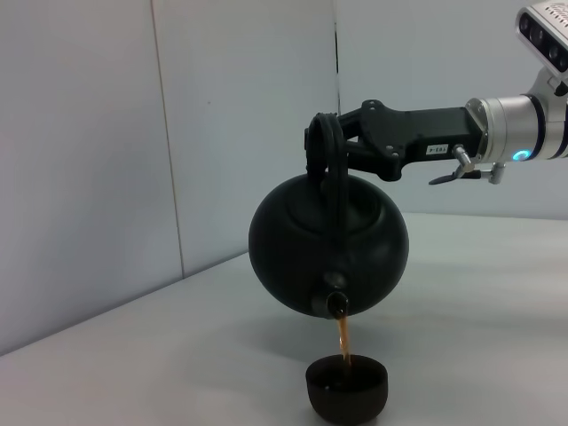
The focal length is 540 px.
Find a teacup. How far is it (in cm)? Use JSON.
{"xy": [347, 389], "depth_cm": 35.5}
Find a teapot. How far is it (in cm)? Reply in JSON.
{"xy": [328, 244], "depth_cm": 36.3}
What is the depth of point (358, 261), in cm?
36.1
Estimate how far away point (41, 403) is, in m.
0.398
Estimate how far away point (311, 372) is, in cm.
35.0
